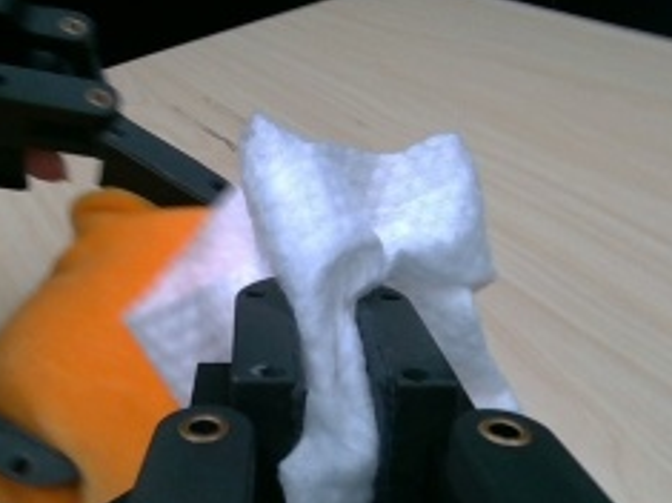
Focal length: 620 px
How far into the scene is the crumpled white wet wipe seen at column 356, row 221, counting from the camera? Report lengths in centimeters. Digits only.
10.3

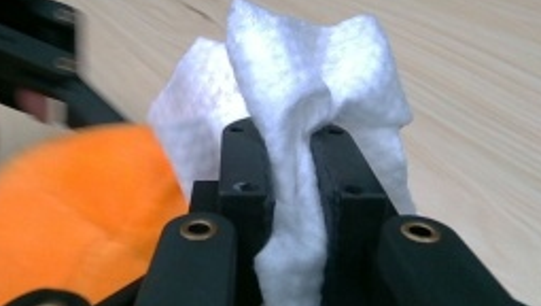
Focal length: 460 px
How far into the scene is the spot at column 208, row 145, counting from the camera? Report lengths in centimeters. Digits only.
11.5

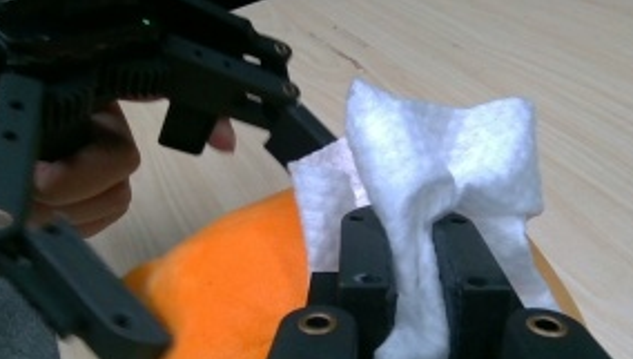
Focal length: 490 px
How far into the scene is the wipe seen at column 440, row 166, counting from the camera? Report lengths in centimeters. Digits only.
9.6

